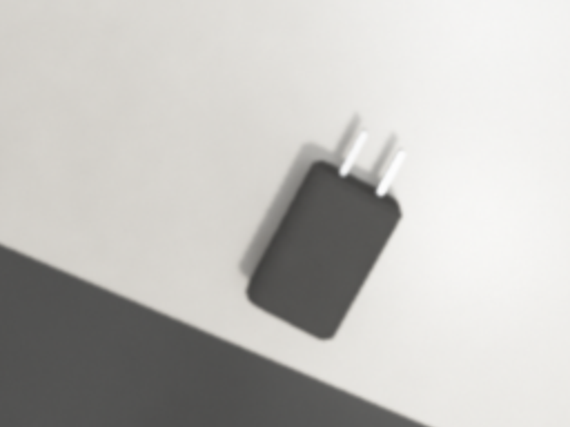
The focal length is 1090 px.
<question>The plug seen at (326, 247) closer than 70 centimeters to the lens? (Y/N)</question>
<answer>Y</answer>
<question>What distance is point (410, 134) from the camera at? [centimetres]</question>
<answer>about 33.9 centimeters</answer>
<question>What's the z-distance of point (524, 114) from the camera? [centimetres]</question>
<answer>about 33.6 centimeters</answer>
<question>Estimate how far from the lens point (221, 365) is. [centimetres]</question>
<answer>about 35.9 centimeters</answer>
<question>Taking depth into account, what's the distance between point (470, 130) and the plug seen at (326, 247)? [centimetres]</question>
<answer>about 5.9 centimeters</answer>
